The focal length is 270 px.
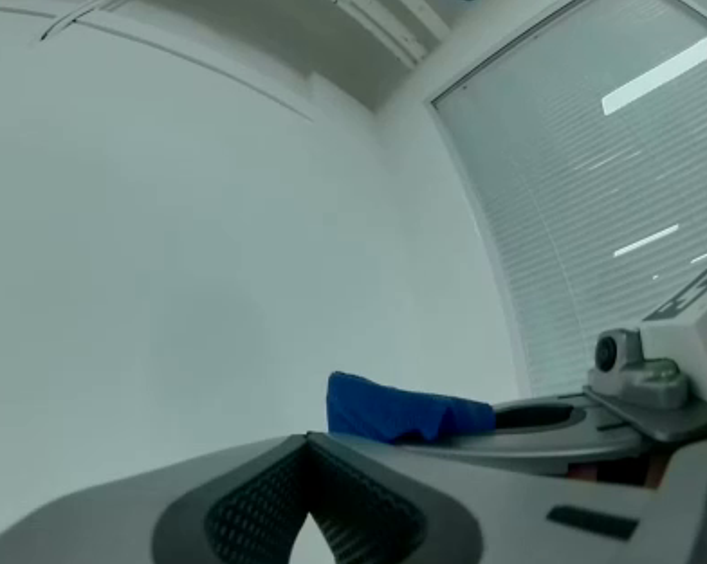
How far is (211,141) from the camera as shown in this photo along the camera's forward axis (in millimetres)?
571

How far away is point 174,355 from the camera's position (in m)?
0.371

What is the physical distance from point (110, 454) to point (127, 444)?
1.17 inches

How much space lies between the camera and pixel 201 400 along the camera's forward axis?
0.376m

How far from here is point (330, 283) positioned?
2.203 ft

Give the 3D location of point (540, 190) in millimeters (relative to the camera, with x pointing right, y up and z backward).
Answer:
(544, 267, -717)

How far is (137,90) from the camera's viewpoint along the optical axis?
1.527ft

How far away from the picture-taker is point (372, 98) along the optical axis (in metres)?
1.388

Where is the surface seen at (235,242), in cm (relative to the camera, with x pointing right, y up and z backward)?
(-24.1, 8.5, -52.6)

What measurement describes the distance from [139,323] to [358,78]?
1.774 meters

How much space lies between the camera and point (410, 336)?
0.827 metres

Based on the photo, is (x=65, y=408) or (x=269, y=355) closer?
(x=65, y=408)

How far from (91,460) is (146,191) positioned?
1.559 feet

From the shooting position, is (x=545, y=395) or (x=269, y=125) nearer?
(x=545, y=395)

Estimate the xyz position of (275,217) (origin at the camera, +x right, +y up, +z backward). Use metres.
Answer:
(-0.183, 0.157, -0.624)

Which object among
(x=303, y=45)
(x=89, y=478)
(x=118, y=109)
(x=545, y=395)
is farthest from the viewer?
(x=303, y=45)

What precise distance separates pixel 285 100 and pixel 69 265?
85.5 centimetres

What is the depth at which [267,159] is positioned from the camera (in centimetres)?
67.8

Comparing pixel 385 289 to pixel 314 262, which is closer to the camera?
pixel 314 262

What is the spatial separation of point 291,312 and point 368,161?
0.779 m

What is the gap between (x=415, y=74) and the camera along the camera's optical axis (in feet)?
3.926

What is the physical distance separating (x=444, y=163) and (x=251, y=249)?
31.00 inches

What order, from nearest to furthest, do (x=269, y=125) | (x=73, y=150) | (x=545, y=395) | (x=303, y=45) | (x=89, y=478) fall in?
(x=89, y=478) → (x=73, y=150) → (x=545, y=395) → (x=269, y=125) → (x=303, y=45)
